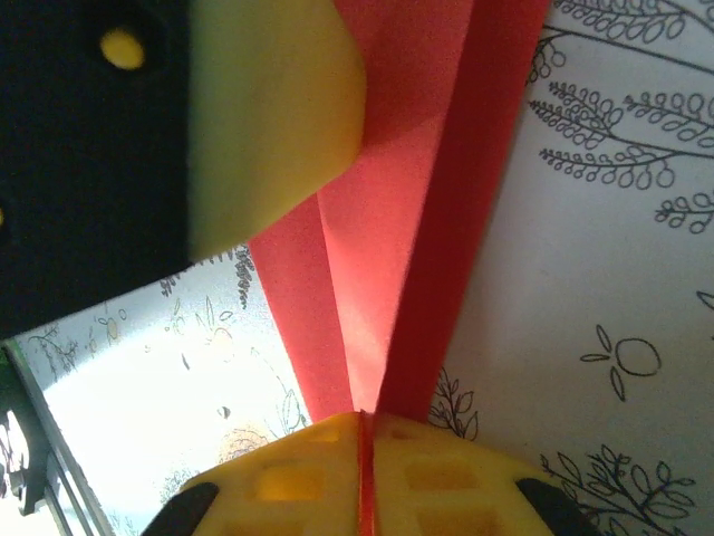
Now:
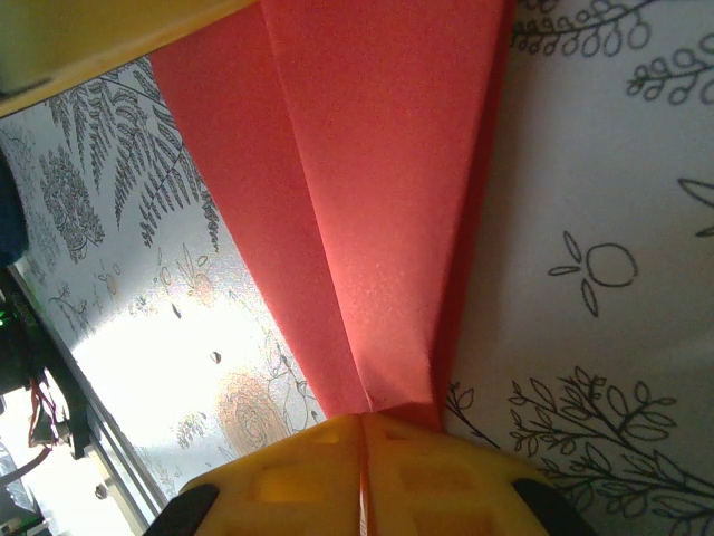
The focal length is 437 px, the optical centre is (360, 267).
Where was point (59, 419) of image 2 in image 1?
[14, 468]
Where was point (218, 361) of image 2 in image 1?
[225, 416]
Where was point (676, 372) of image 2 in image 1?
[695, 455]
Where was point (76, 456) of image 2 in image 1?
[25, 511]
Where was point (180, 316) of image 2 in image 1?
[188, 367]
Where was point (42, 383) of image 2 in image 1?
[2, 427]
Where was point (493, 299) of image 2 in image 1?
[527, 378]
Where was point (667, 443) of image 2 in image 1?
[686, 522]
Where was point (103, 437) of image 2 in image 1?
[62, 490]
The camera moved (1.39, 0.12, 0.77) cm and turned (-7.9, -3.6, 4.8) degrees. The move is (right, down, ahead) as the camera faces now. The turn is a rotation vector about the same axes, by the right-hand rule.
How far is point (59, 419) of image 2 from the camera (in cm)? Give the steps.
In image 1: (14, 468)
Lens distortion: small
With the camera's turn undone = (14, 468) rotated by (7.9, 3.6, -4.8) degrees = (87, 416)
Shift in x = 87 - 59 = 28 px
Pixels from centre = 87 - 360 = -273 px
Depth = (focal length * move right - pixels from centre * move ahead) / shift = (437 * 1.39 - (-273) * 0.77) / 28 = (607.43 - (-210.21)) / 28 = 817.64 / 28 = 29.2 cm
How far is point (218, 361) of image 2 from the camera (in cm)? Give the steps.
In image 1: (225, 416)
Lens distortion: small
With the camera's turn undone = (225, 416) rotated by (7.9, 3.6, -4.8) degrees = (269, 359)
Shift in x = 269 - 218 = 51 px
Pixels from centre = 269 - 360 = -91 px
Depth = (focal length * move right - pixels from centre * move ahead) / shift = (437 * 1.39 - (-91) * 0.77) / 51 = (607.43 - (-70.07)) / 51 = 677.5 / 51 = 13.3 cm
